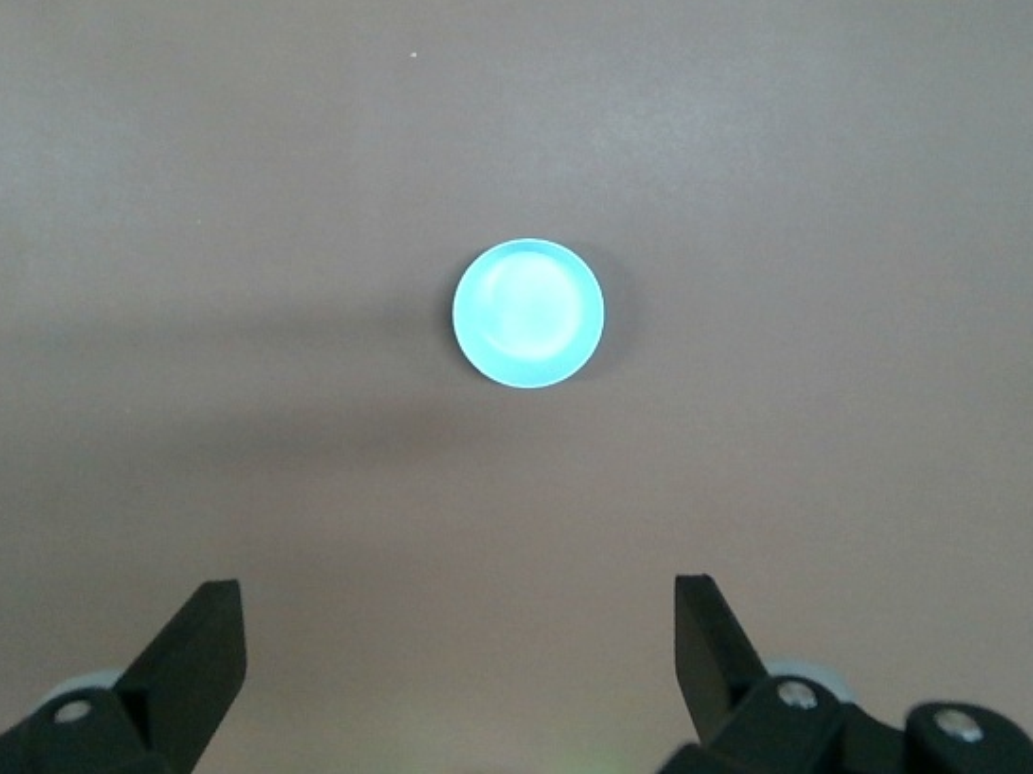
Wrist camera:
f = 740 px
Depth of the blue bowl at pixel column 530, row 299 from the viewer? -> 24.5 inches
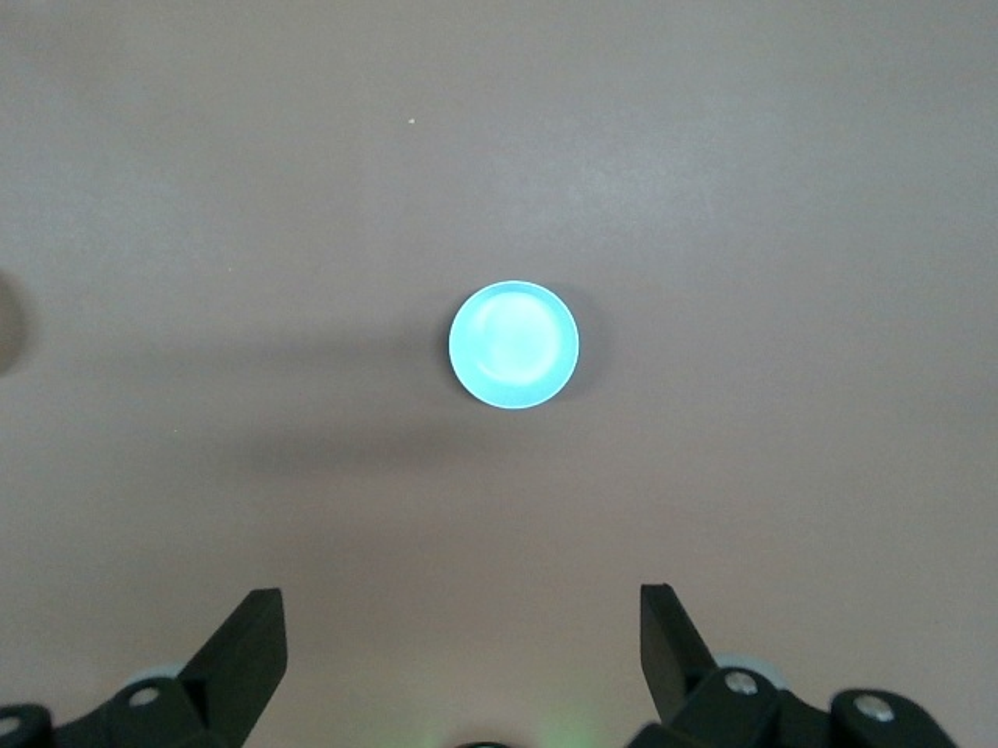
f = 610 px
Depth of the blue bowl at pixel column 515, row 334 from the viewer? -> 23.5 inches
